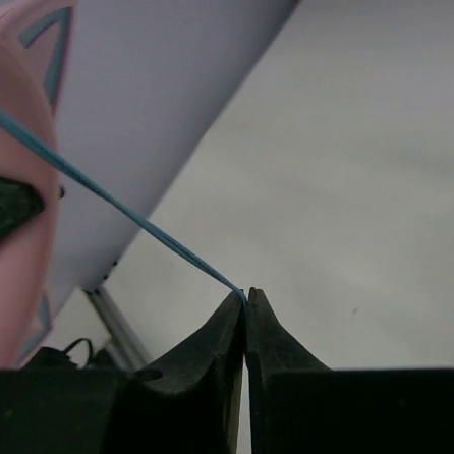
Input: Suppose a robot must pull the cat ear seen at (37, 24), not push it, so it lines up with the image centre. Which side of the cat ear seen at (37, 24) should the gripper hold, left or right?
Output: right
Input: If the cat ear seen at (37, 24) were nudged away from the picture's centre line, which way would it travel, left or right?
Output: left
Input: In photo terms, if a rope tied to the pink cat-ear headband seen at (13, 68) is pulled leftwards, does the pink cat-ear headband seen at (13, 68) move away from the centre or toward the centre?
Output: away from the centre
